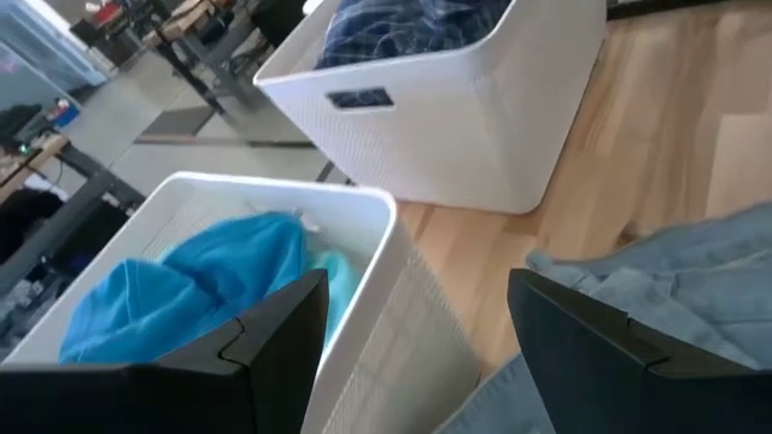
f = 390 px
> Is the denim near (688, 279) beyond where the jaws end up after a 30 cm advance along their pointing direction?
No
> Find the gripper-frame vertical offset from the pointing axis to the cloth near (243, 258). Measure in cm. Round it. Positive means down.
6
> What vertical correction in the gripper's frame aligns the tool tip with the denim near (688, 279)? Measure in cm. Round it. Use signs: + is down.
8
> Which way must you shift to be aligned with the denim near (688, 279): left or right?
right
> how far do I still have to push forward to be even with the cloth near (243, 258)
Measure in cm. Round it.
15
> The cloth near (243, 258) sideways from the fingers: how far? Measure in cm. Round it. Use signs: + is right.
-11
